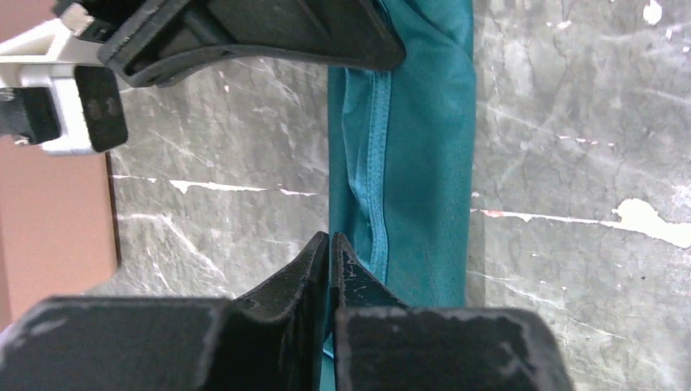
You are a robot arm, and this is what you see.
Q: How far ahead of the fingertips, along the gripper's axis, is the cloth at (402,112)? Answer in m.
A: Estimated 0.063 metres.
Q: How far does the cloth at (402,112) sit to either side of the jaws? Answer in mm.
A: For the cloth at (402,112): 34 millimetres right.
